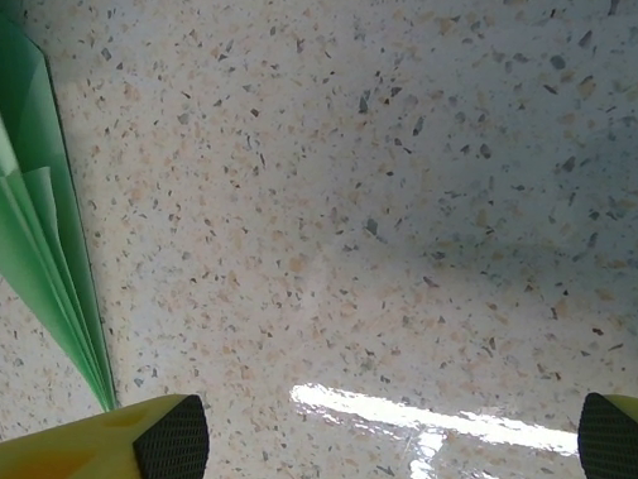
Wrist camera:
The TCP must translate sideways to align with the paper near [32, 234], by 5.2 in left.
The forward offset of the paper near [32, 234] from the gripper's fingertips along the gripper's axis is 3.7 in.
